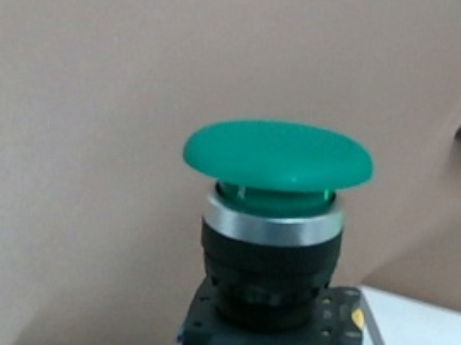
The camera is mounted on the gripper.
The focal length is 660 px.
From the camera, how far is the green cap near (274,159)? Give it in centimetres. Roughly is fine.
13 centimetres.
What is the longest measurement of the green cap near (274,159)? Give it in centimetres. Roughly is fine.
4 centimetres.
